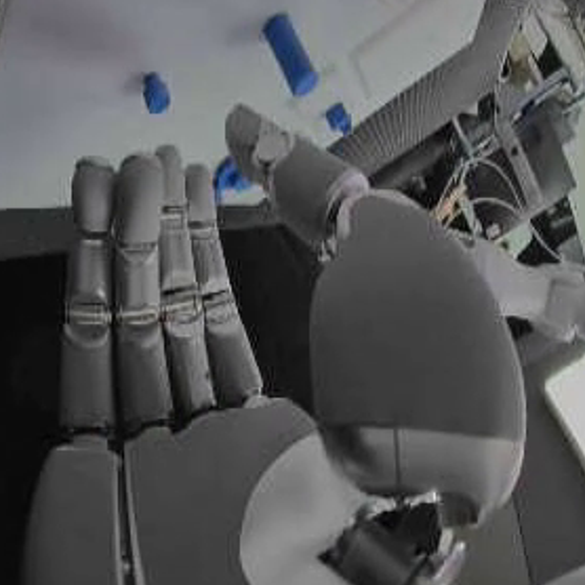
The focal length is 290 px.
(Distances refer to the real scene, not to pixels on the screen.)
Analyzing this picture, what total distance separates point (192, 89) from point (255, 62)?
0.151 ft

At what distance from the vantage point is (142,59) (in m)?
0.111

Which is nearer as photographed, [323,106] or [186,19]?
[186,19]

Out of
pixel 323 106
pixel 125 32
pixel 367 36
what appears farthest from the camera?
pixel 323 106

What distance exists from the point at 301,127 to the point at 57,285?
313mm

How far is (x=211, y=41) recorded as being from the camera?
0.128 m

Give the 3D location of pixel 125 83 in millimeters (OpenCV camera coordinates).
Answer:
(-91, -89, 118)

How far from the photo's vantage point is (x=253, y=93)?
19.4cm

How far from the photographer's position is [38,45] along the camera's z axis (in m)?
0.068

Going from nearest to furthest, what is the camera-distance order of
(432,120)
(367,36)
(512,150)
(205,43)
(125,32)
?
(125,32), (205,43), (367,36), (432,120), (512,150)

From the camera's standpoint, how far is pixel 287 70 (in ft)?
0.420

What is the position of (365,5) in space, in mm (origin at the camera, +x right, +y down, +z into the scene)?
(57, -163, 157)

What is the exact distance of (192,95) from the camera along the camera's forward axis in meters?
0.161

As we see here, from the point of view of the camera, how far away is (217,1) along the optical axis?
10.6cm

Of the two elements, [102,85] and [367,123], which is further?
[367,123]

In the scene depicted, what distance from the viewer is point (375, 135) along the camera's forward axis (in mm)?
465

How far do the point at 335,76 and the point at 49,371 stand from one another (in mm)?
373

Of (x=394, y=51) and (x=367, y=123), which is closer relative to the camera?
(x=394, y=51)

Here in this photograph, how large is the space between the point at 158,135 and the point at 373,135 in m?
0.393

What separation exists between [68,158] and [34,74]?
71mm

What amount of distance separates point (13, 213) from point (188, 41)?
0.185 meters

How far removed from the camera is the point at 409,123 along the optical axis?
1.614 feet

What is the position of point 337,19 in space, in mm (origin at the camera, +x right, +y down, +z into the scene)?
(36, -153, 161)
